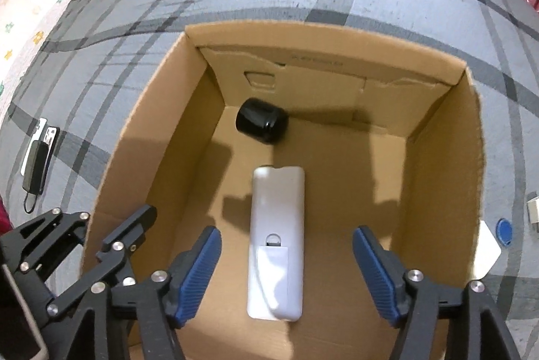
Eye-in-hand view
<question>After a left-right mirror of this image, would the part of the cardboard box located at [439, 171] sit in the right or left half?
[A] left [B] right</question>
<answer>[A]</answer>
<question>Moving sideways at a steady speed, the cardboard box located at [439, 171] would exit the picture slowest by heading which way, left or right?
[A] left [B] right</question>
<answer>[A]</answer>
